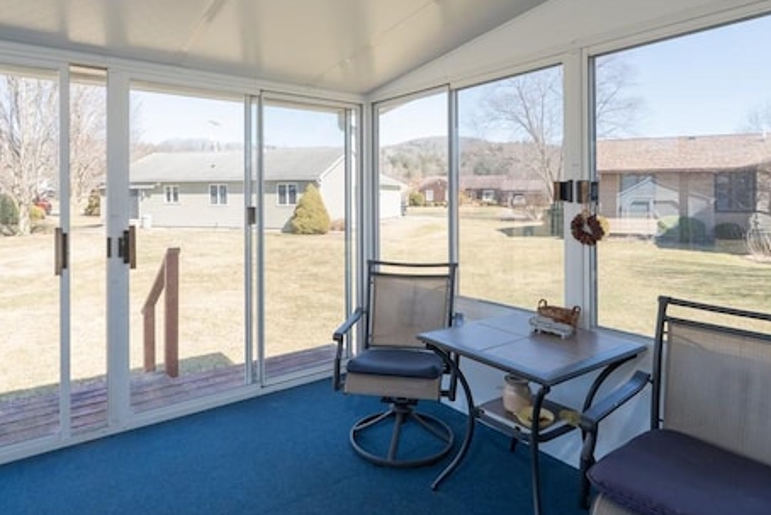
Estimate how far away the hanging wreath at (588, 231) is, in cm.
250.6
